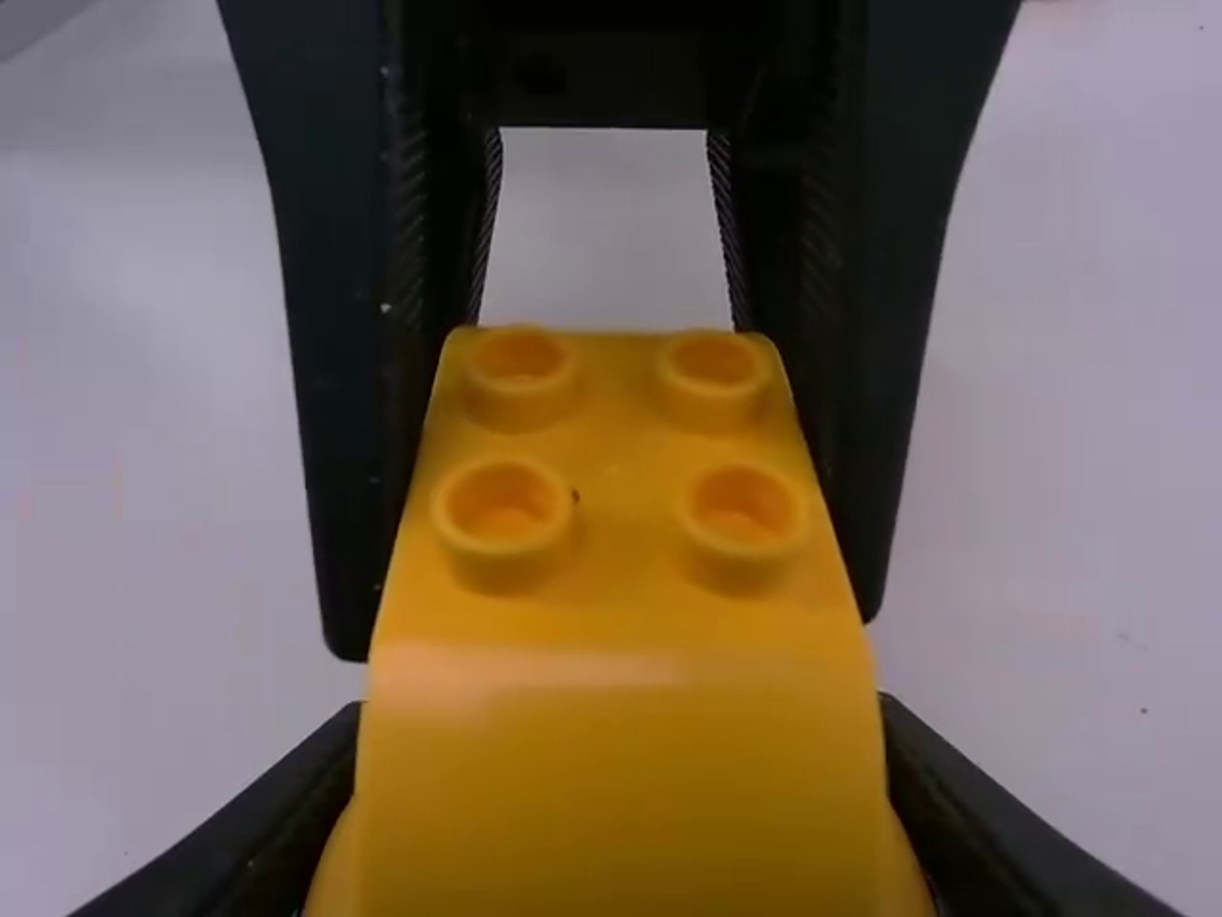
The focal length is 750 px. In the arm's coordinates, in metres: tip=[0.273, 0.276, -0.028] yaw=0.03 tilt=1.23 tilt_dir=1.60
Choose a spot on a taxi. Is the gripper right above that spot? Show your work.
Taxi: pixel (621, 593)
Where the gripper would land: (618, 742)
Gap right in the image ~ 0.001 m
Gap up in the image ~ -0.011 m (measured in the arm's xy plane; from this camera angle, the point appears above the landing spot)
Image right, in the arm's axes = (cos(yaw), sin(yaw)) = (cos(0.03), sin(0.03)) = (1.000, 0.030)
Image up, in the arm's axes = (-sin(yaw), cos(yaw)) = (-0.030, 1.000)
Move = gap right * image right + gap up * image up = 0.001 * (1.000, 0.030) + (-0.011) * (-0.030, 1.000) = (0.001, -0.011) m
Target = tip + move = (0.273, 0.276) + (0.001, -0.011) = (0.274, 0.265) m
Length of the move = sqrt(0.001**2 + (-0.011)**2) = 0.011 m
Lined up (within 0.02 m)? 0.011 < 0.02, so yes
